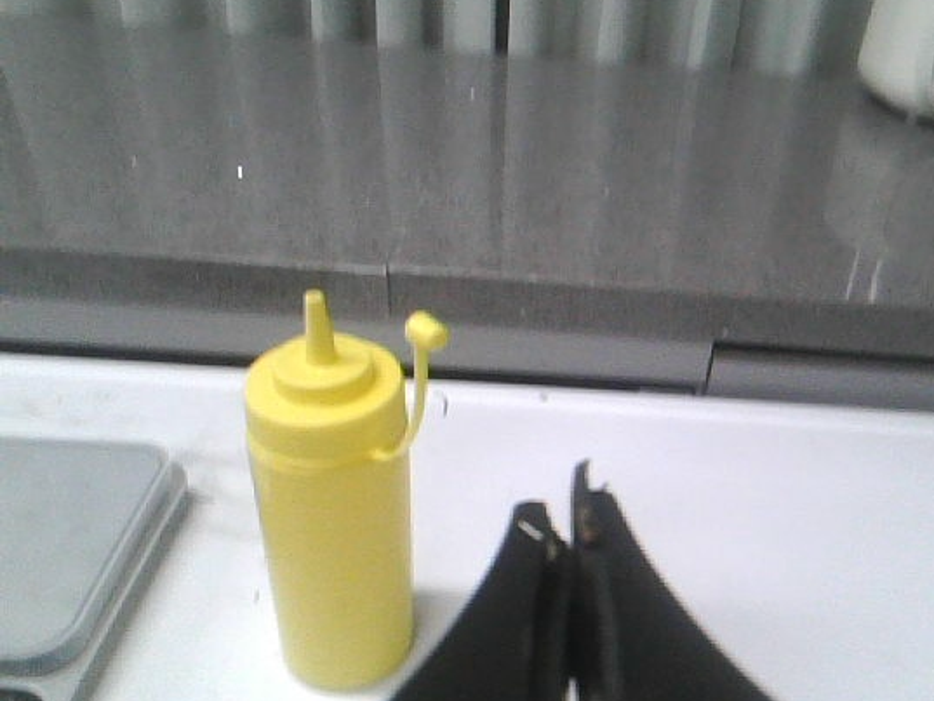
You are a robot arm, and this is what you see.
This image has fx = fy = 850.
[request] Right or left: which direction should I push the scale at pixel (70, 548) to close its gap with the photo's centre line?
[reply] Right.
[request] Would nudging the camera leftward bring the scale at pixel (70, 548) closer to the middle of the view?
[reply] Yes.
